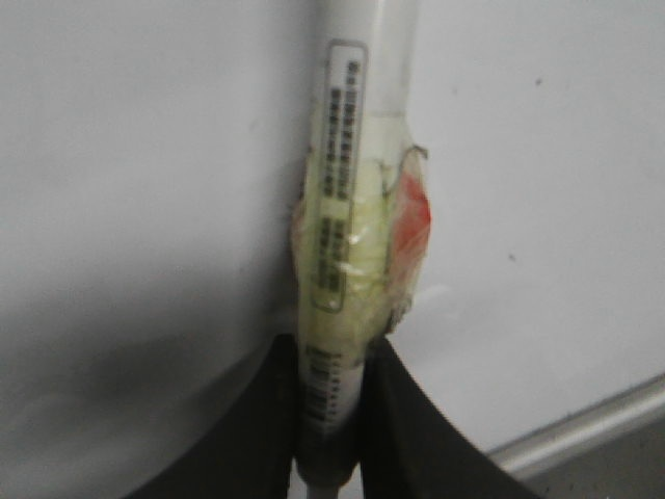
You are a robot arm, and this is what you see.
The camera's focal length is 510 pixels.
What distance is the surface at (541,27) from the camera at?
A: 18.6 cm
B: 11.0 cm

B

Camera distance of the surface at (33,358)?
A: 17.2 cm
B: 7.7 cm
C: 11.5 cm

C

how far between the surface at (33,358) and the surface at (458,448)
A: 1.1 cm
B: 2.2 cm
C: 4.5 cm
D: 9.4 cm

D

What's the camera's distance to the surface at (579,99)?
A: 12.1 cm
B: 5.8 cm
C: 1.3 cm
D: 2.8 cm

A

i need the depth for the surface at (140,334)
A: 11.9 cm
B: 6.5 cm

A

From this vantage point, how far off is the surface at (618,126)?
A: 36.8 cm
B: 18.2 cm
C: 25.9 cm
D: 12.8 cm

D

